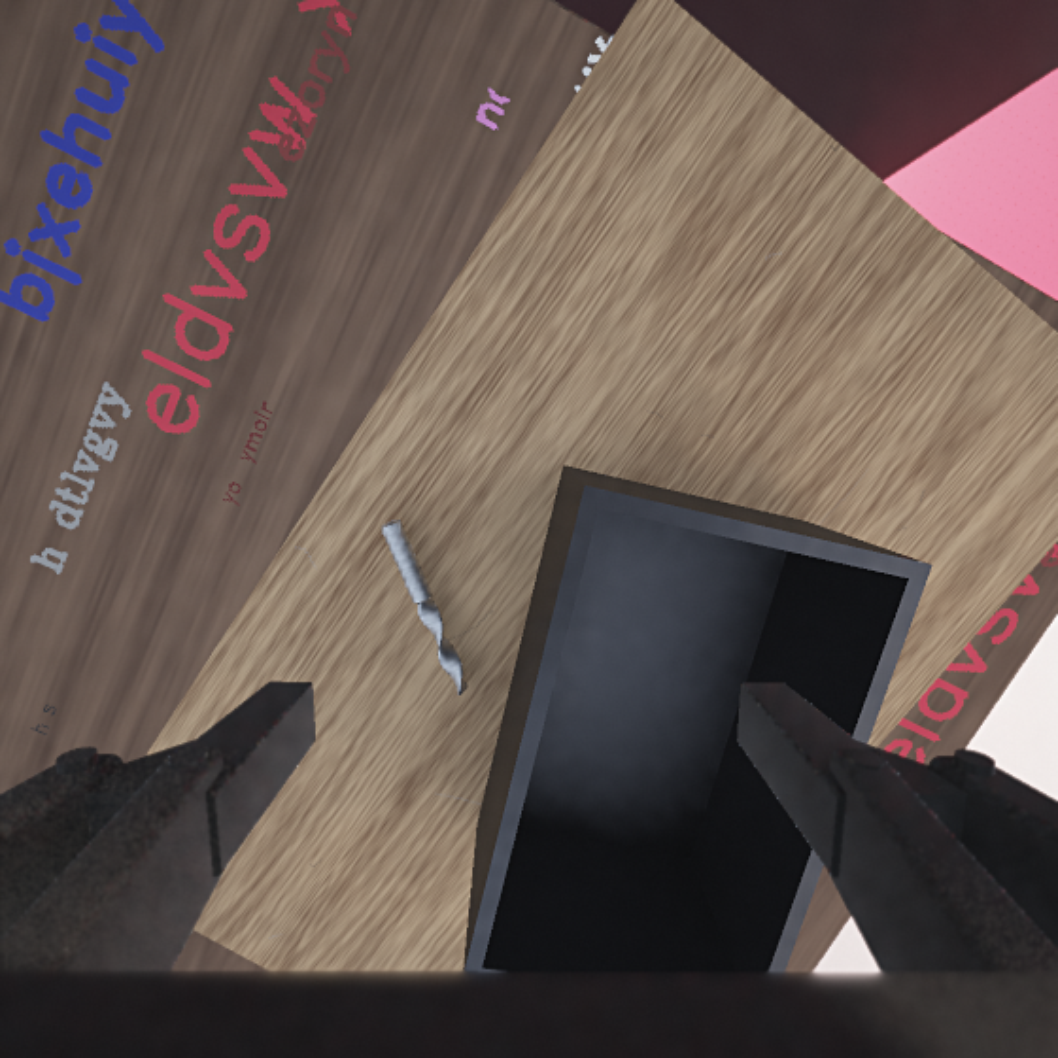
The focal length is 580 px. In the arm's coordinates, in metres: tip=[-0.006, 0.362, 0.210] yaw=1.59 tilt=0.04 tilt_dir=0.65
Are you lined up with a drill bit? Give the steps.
Drill bit: pixel (422, 597)
Going straight down, the gripper lands at: (520, 555)
Gap right in the picture ≈ -0.040 m
Gap up in the picture ≈ -0.015 m
Picture right, in the arm's axes = (cos(yaw), sin(yaw)) = (cos(1.59), sin(1.59)) = (-0.019, 1.000)
Picture up, in the arm's axes = (-sin(yaw), cos(yaw)) = (-1.000, -0.019)
Move = gap right × picture right + gap up × picture up = -0.040 × (-0.019, 1.000) + (-0.015) × (-1.000, -0.019) = (0.016, -0.040) m
Target = tip + move = (-0.006, 0.362) + (0.016, -0.040) = (0.010, 0.322) m
Distance to move = √(0.016² + (-0.040)²) = 0.043 m
Lined up (within 0.02 m)? 0.043 ≥ 0.02, so no
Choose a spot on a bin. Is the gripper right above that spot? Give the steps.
Bin: pixel (658, 726)
Going straight down, the gripper lands at: (520, 555)
Gap right in the picture ≈ 0.060 m
Gap up in the picture ≈ -0.076 m
Picture right, in the arm's axes = (cos(yaw), sin(yaw)) = (cos(1.59), sin(1.59)) = (-0.019, 1.000)
Picture up, in the arm's axes = (-sin(yaw), cos(yaw)) = (-1.000, -0.019)
Move = gap right × picture right + gap up × picture up = 0.060 × (-0.019, 1.000) + (-0.076) × (-1.000, -0.019) = (0.075, 0.061) m
Target = tip + move = (-0.006, 0.362) + (0.075, 0.061) = (0.069, 0.423) m
Distance to move = √(0.075² + 0.061²) = 0.097 m
Lined up (within 0.02 m)? 0.097 ≥ 0.02, so no
